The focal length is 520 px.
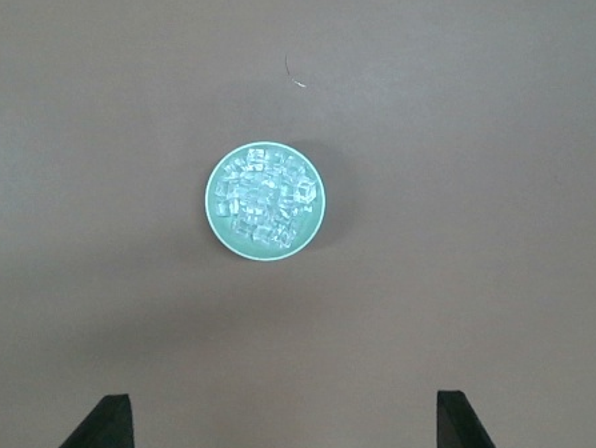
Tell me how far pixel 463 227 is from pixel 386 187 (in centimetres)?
10.9

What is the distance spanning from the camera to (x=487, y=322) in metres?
0.651

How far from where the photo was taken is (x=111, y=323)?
0.654m

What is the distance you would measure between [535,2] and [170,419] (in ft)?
2.245

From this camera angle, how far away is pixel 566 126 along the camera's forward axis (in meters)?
0.611

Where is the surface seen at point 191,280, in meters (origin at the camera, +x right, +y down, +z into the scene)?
(-0.131, 0.070, 0.644)

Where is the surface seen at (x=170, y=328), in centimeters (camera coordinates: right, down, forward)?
(-16.0, 13.1, 65.5)

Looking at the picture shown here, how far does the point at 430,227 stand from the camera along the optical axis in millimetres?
632

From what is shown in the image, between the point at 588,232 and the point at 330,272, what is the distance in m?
0.330

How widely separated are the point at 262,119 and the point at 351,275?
0.720 ft

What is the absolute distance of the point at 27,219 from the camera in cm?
63.4

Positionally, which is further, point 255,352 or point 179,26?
point 255,352

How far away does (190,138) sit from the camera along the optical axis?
618 millimetres

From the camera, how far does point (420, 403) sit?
67.0 cm

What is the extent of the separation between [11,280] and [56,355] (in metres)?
0.108

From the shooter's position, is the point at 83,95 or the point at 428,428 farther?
the point at 428,428

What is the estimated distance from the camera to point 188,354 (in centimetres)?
66.0

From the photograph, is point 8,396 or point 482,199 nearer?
point 482,199

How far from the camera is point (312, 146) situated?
0.618m

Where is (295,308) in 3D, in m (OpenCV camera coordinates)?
(-0.003, 0.106, 0.650)

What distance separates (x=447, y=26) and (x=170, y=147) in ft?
1.175
